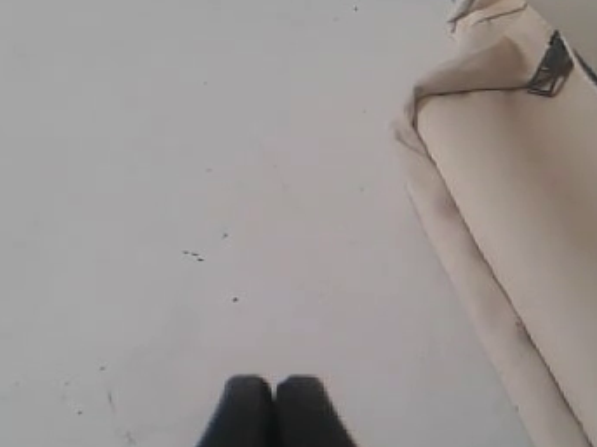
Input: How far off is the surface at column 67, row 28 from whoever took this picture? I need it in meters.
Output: About 0.439 m.
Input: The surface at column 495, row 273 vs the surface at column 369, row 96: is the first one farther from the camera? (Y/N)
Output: N
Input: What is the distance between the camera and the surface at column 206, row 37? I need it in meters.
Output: The depth is 0.437 m.
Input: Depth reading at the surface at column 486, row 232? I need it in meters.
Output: Estimated at 0.305 m.
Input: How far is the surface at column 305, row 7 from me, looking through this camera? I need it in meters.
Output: It's 0.462 m away.
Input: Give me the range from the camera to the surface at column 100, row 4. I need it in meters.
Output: About 0.459 m.
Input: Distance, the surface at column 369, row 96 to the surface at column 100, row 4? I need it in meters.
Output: Estimated: 0.163 m.
